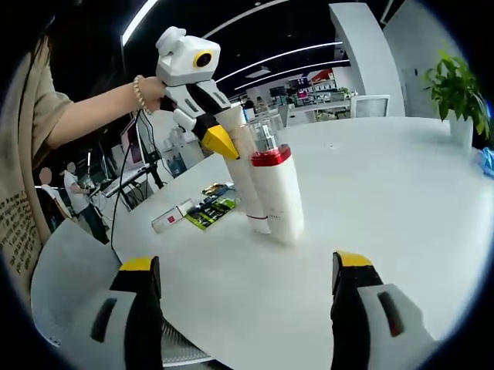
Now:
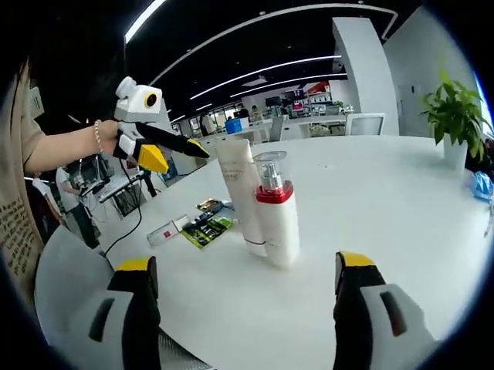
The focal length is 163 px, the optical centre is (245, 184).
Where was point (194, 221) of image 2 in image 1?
[199, 205]
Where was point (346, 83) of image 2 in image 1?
[350, 70]
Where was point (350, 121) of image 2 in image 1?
[354, 103]
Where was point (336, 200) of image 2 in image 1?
[343, 176]
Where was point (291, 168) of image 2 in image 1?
[296, 150]
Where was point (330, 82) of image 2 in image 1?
[334, 69]
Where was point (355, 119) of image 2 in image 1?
[359, 102]
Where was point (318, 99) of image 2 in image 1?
[322, 86]
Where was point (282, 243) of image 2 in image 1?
[284, 213]
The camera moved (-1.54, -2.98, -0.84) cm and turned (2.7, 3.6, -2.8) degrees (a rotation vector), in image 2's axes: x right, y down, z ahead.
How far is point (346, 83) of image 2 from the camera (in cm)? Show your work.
In image 1: (350, 70)
Lens distortion: too large to triangulate
Estimated depth ≈ 406.7 cm
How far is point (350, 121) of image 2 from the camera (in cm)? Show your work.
In image 1: (354, 103)
Lens distortion: too large to triangulate
Estimated depth ≈ 85.6 cm
